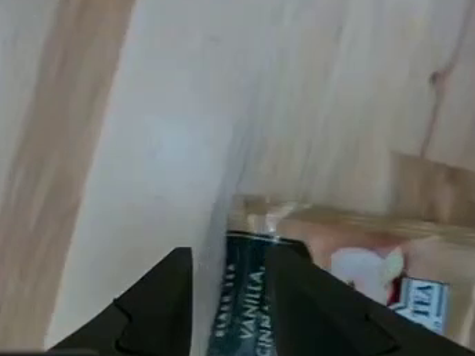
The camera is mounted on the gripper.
Give the along-axis distance from the fingertip plane to the tea sachet at x=359, y=267. That'd be 1.8 centimetres.
need to line the fingers up with the tea sachet at x=359, y=267, which way, left or right? The answer is right.
